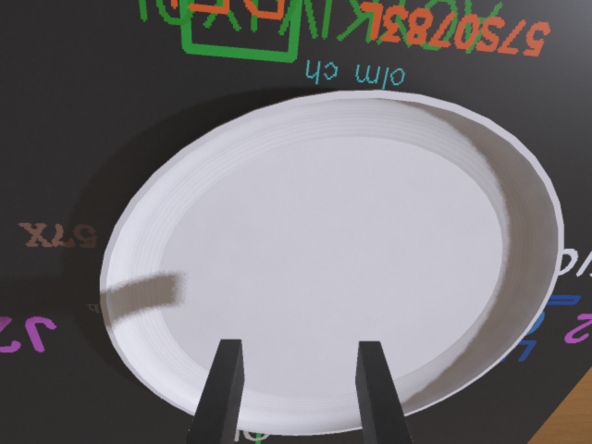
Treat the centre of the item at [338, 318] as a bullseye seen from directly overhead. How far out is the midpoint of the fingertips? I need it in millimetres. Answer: 27
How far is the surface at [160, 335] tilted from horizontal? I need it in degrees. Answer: 18
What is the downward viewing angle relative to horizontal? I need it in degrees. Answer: 56
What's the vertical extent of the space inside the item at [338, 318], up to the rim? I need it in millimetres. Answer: 10
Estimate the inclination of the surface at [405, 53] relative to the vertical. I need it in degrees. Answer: 90
